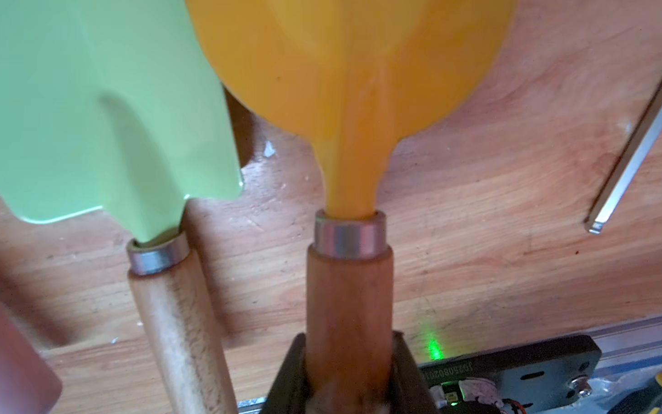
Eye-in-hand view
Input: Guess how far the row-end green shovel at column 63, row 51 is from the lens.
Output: 8.5 centimeters
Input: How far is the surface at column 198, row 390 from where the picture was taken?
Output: 13.3 centimeters
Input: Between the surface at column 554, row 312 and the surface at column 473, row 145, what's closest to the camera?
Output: the surface at column 473, row 145
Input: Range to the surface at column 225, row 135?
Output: 10.1 centimeters
